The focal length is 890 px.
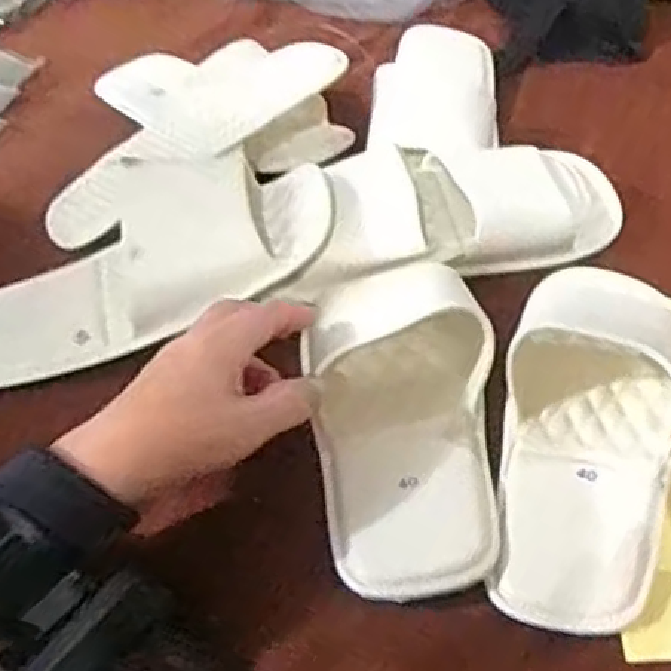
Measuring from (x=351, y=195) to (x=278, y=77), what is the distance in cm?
16.7

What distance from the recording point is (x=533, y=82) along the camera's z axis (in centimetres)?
78.9

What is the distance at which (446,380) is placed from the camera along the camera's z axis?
1.712 ft

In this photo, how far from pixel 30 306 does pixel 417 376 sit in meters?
0.24

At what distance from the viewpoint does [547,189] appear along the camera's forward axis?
60.4cm

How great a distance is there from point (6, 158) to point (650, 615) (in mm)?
607

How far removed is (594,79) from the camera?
30.85 inches

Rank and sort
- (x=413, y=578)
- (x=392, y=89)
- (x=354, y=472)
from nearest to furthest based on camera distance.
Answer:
1. (x=413, y=578)
2. (x=354, y=472)
3. (x=392, y=89)

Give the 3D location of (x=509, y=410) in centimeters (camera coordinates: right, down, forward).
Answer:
(9.7, 4.2, 48.8)

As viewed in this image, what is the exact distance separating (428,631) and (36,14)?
2.548 feet

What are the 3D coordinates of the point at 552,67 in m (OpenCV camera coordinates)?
(0.197, -0.239, 0.807)

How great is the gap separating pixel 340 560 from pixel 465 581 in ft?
0.20

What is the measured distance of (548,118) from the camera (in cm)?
73.5

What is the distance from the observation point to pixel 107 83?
81.8 cm

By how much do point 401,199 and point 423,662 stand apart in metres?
0.29

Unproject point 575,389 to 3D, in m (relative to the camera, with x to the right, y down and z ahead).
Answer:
(0.137, 0.031, 0.496)

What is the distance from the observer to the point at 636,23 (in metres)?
0.82

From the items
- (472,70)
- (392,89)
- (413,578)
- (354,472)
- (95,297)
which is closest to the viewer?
(413,578)

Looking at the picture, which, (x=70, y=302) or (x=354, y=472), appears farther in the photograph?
(x=70, y=302)

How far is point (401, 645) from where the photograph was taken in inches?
16.15

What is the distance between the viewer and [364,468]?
472 mm

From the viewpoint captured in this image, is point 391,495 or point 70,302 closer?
point 391,495
